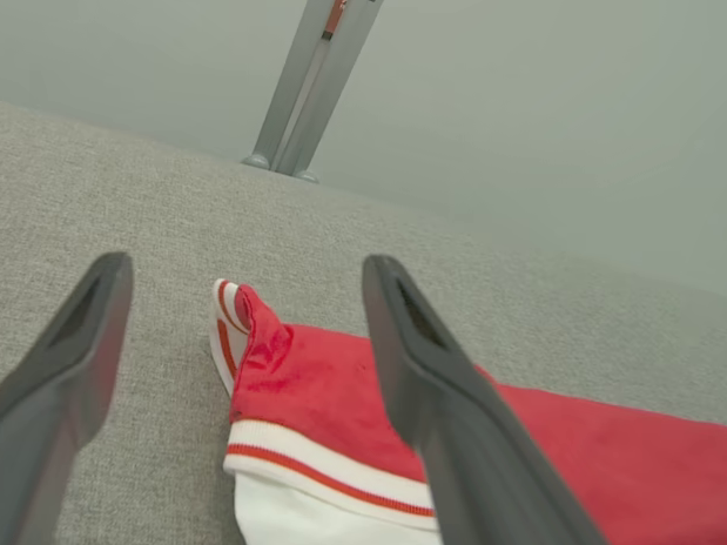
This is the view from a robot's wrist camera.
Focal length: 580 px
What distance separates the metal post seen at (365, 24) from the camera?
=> 68.4 cm.
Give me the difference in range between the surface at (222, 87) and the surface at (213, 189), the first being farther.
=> 32.5 cm.
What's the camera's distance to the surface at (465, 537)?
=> 7.2 cm.
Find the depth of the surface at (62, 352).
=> 7.5 cm.
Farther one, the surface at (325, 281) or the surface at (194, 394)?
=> The surface at (325, 281).
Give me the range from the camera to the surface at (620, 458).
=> 29.2 cm.
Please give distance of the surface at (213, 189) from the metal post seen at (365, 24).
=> 41.3 cm.
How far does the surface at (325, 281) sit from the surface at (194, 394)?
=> 12.3 cm.
